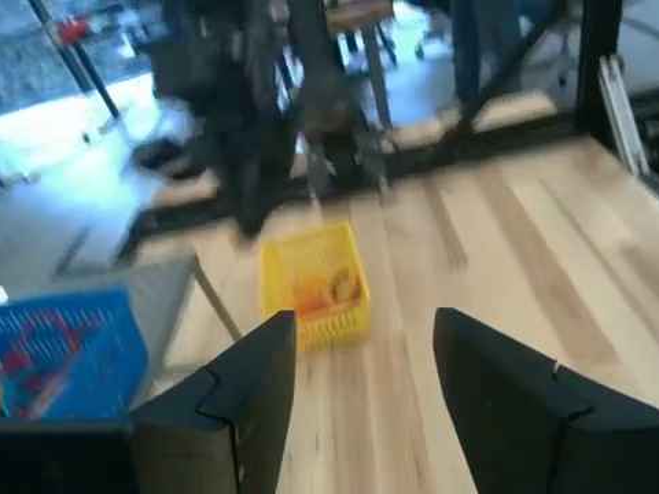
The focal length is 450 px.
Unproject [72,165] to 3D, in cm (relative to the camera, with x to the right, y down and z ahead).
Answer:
(-219.5, -69.6, 376.9)

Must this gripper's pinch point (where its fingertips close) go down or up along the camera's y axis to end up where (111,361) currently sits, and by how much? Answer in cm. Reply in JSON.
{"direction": "down", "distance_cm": 4.9}

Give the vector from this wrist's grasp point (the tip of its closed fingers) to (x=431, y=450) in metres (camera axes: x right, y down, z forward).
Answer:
(0.074, 0.147, 0.251)

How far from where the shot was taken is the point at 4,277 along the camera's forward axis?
2.530m

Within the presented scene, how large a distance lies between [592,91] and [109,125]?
14.560ft

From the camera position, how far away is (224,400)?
0.204 feet

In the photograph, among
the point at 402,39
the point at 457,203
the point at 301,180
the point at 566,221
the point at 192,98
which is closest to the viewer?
the point at 192,98

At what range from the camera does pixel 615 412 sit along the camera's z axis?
5.9 cm

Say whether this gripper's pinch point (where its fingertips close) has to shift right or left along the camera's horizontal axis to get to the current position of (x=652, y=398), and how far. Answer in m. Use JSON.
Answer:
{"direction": "right", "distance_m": 0.246}

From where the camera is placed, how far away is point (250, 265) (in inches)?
24.60

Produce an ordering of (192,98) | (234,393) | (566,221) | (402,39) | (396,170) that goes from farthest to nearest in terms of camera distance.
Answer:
(402,39)
(396,170)
(566,221)
(192,98)
(234,393)

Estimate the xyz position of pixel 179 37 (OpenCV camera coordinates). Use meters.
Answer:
(-0.097, -0.136, 0.288)

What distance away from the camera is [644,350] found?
0.379 meters

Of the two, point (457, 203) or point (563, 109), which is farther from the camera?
point (563, 109)

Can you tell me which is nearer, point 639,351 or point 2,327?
point 2,327

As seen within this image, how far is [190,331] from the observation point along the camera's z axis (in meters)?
0.549

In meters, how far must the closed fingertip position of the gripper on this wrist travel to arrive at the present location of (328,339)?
0.371

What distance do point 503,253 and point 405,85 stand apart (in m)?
2.870

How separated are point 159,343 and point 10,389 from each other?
98 millimetres

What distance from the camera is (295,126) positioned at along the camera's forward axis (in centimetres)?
33.2

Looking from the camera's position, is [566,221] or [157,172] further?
[566,221]

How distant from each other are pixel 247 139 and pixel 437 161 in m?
0.426

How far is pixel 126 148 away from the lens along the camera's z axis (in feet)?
12.262

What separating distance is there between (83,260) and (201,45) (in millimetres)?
2537

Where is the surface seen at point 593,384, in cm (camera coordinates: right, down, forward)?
(4.1, 2.1, 6.7)

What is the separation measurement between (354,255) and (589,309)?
0.787ft

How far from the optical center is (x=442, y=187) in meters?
0.652
